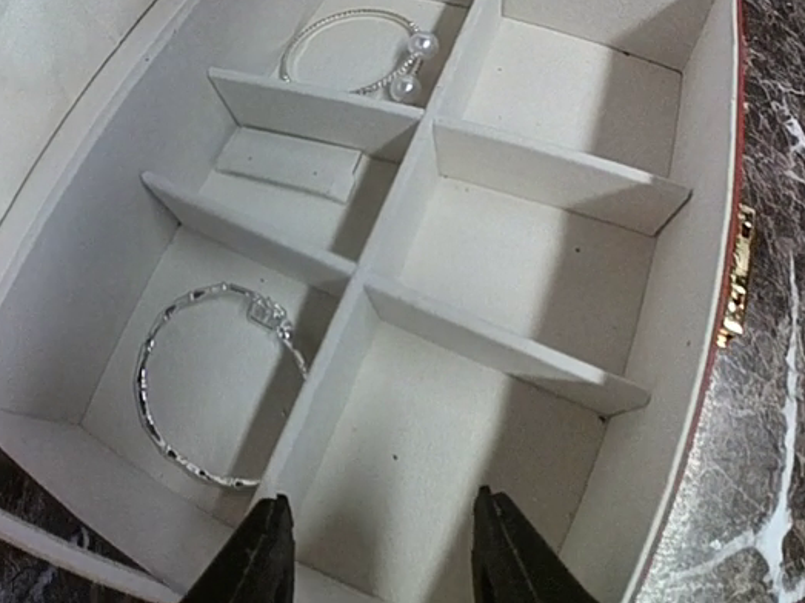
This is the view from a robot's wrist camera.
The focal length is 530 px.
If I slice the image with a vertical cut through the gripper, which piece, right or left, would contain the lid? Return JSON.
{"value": "left"}

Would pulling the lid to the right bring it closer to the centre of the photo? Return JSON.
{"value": "yes"}

